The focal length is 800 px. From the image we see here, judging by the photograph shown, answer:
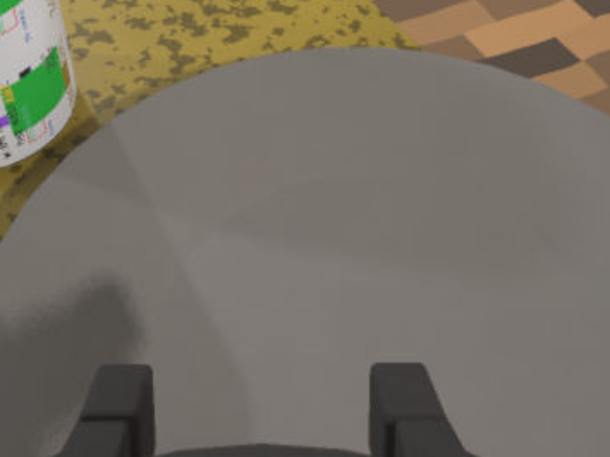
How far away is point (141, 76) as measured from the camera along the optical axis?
1.058 ft

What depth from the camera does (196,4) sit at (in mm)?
351

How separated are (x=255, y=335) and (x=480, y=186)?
0.328 feet

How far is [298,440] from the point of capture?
0.238m

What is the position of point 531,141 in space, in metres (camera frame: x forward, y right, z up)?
(0.299, 0.082, 0.032)

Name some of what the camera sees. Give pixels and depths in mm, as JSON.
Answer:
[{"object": "plate", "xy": [451, 267], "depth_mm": 275}]

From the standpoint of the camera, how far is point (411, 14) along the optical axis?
0.357m

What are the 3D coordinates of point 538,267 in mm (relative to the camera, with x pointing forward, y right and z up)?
(278, 78, -12)

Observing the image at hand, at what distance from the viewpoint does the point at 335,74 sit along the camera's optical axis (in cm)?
30.9

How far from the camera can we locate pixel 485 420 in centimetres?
24.6

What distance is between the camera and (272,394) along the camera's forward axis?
245mm

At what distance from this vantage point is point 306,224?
0.922ft

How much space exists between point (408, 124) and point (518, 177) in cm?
4.4
